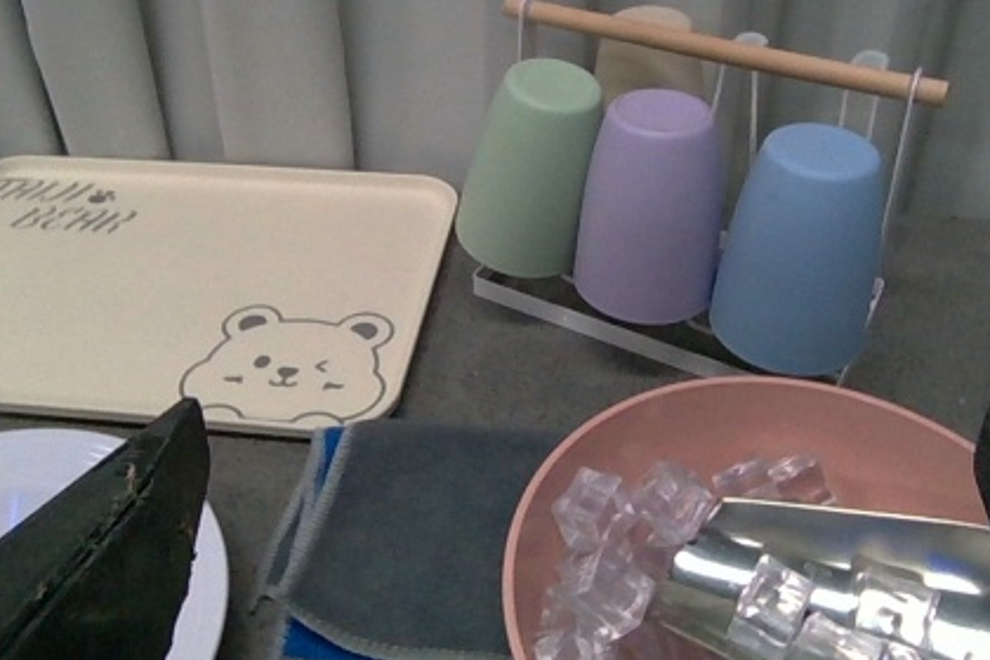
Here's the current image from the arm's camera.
the bowl carrying ice cubes fingertip range = 26.6cm
the metal scoop from gripper fingertips = 26.2cm
tool-frame planar end effector move to the pink bowl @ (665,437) = Right by 6.0cm, down by 19.9cm
the pink bowl depth value = 38.1cm
